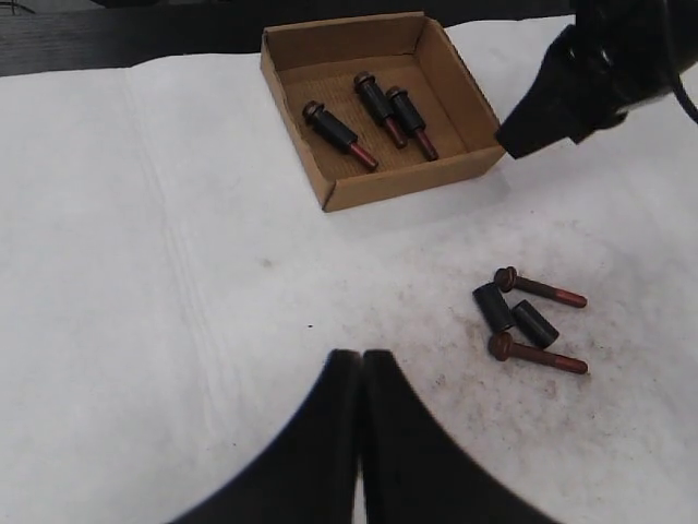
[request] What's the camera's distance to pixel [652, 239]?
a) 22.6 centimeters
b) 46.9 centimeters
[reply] b
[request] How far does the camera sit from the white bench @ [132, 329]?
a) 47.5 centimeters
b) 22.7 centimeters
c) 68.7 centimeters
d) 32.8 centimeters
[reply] d
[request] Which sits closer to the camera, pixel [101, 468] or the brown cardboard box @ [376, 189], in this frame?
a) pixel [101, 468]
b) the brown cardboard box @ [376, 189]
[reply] a
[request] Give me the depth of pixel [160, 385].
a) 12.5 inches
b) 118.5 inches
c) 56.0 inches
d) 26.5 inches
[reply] a
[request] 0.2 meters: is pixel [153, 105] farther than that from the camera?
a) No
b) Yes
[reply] b
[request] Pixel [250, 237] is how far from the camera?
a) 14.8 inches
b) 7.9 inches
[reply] a
